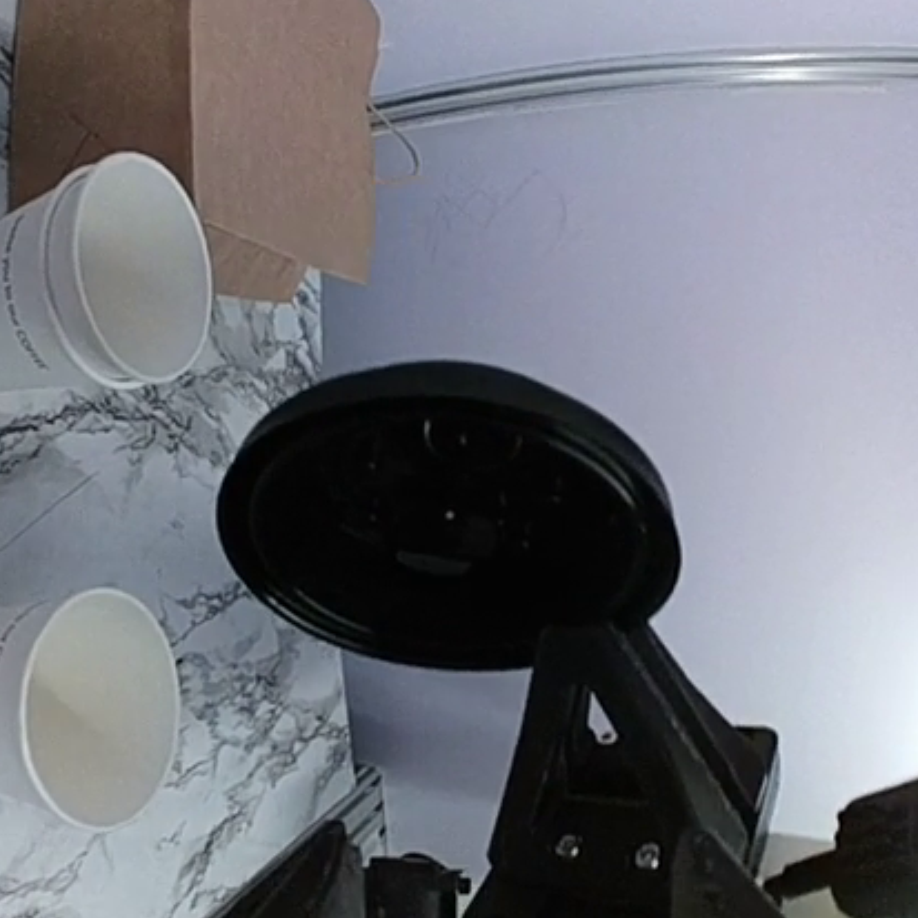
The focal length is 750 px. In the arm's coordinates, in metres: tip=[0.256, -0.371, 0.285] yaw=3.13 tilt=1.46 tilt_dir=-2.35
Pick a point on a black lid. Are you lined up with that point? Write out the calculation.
Black lid: at (430, 514)
Where the gripper would land if it went straight down: left of the image
Gap right in the image: about 0.037 m
Gap up in the image: about 0.064 m
Image right, in the arm's axes = (cos(yaw), sin(yaw)) = (cos(3.13), sin(3.13)) = (-1.000, 0.012)
Image up, in the arm's axes = (-sin(yaw), cos(yaw)) = (-0.012, -1.000)
Move = gap right * image right + gap up * image up = 0.037 * (-1.000, 0.012) + 0.064 * (-0.012, -1.000) = (-0.038, -0.064) m
New position = tip + move = (0.256, -0.371) + (-0.038, -0.064) = (0.218, -0.435) m
Length of the move = sqrt((-0.038)^2 + (-0.064)^2) = 0.074 m
Lined up (within 0.02 m)? 0.074 >= 0.02, so no
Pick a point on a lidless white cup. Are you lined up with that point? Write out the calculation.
Lidless white cup: at (98, 703)
Where the gripper would land if it went straight down: left of the image
Gap right in the image: about 0.148 m
Gap up in the image: about 0.028 m
Image right, in the arm's axes = (cos(yaw), sin(yaw)) = (cos(3.13), sin(3.13)) = (-1.000, 0.012)
Image up, in the arm's axes = (-sin(yaw), cos(yaw)) = (-0.012, -1.000)
Move = gap right * image right + gap up * image up = 0.148 * (-1.000, 0.012) + 0.028 * (-0.012, -1.000) = (-0.148, -0.026) m
New position = tip + move = (0.256, -0.371) + (-0.148, -0.026) = (0.108, -0.397) m
Length of the move = sqrt((-0.148)^2 + (-0.026)^2) = 0.150 m
Lined up (within 0.02 m)? 0.150 >= 0.02, so no
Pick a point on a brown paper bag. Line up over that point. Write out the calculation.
Brown paper bag: at (212, 50)
Where the gripper would land if it went straight down: left of the image
Gap right in the image: about 0.078 m
Gap up in the image: about 0.320 m
Image right, in the arm's axes = (cos(yaw), sin(yaw)) = (cos(3.13), sin(3.13)) = (-1.000, 0.012)
Image up, in the arm's axes = (-sin(yaw), cos(yaw)) = (-0.012, -1.000)
Move = gap right * image right + gap up * image up = 0.078 * (-1.000, 0.012) + 0.320 * (-0.012, -1.000) = (-0.082, -0.319) m
New position = tip + move = (0.256, -0.371) + (-0.082, -0.319) = (0.174, -0.690) m
Length of the move = sqrt((-0.082)^2 + (-0.319)^2) = 0.329 m
Lined up before moving (within 0.02 m)? 0.329 >= 0.02, so no
